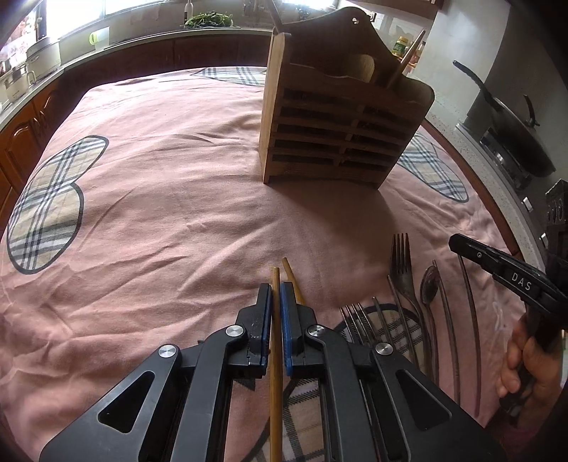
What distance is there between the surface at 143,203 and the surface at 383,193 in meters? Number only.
0.255
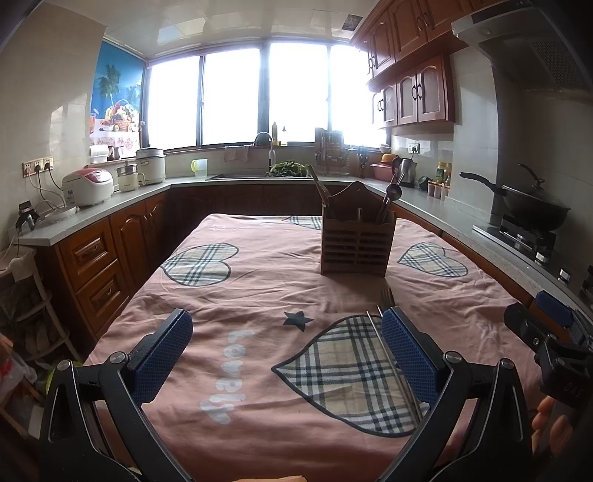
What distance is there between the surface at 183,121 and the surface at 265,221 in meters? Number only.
2.015
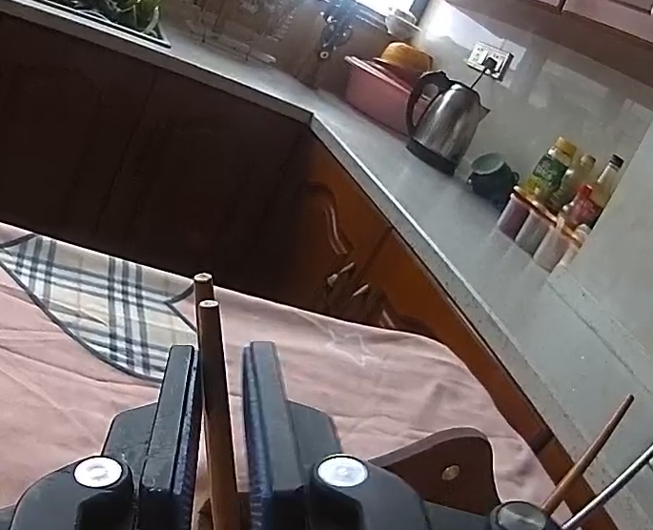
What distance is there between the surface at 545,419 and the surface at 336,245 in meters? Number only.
0.578
